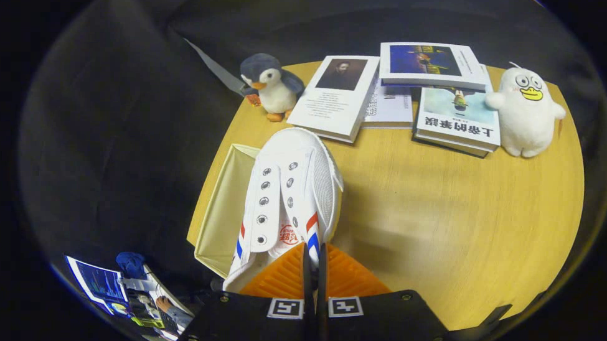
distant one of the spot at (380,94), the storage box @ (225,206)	spot at (380,94)
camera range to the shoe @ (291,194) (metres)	0.150
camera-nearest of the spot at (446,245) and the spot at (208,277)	spot at (446,245)
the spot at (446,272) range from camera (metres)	0.264
